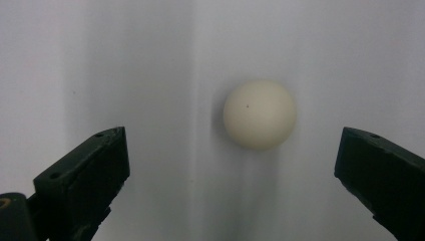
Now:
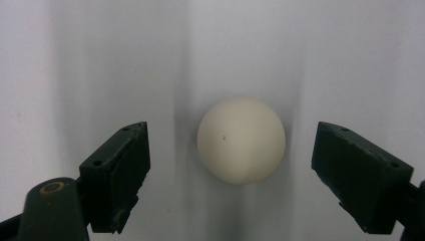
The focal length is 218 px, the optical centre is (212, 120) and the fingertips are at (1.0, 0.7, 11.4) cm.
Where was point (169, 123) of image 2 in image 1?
[191, 105]
